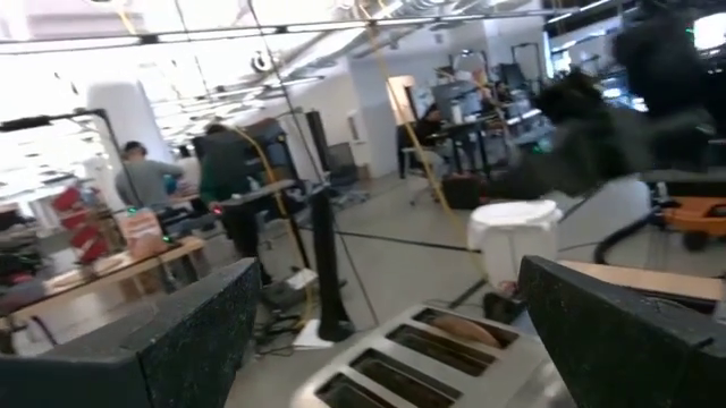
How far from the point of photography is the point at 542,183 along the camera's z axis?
0.302m

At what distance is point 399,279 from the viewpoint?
9.568 feet

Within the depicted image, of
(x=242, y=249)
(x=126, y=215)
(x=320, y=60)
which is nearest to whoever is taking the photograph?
(x=126, y=215)

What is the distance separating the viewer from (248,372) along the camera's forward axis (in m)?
2.154

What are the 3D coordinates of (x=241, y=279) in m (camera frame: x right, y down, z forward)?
(-0.030, 0.017, 0.087)

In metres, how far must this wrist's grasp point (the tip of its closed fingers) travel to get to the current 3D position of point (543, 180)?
0.238

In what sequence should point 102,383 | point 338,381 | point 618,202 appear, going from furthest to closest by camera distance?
point 618,202 > point 338,381 > point 102,383

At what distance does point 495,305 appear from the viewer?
75.4cm

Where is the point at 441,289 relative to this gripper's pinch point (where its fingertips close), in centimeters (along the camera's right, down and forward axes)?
(52.7, 56.1, 249.1)

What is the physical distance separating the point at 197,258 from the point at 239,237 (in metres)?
0.334

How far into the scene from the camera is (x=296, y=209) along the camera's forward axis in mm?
2945

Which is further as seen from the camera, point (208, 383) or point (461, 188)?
point (461, 188)

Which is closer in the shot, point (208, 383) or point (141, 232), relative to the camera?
point (208, 383)

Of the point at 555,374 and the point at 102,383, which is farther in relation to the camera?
the point at 555,374

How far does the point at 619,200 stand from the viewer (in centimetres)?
332.7

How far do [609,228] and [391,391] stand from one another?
10.183 feet

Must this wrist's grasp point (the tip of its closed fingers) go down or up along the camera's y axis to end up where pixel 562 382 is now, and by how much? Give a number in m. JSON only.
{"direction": "down", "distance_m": 0.143}

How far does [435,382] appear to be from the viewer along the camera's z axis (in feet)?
1.210

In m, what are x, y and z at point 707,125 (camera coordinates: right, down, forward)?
(0.287, -0.070, 0.305)

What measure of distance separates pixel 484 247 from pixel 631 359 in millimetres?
2154

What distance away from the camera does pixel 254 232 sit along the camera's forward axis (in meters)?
2.753

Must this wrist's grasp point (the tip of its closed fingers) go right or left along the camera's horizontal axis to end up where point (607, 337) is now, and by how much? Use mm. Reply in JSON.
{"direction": "right", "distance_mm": 40}

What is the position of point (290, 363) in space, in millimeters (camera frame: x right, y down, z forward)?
(-442, 915, 2149)

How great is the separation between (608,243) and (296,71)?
4.430 meters

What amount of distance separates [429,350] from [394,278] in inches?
101.75

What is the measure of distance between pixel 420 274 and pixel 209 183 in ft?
5.668

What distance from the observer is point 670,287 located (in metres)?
0.698
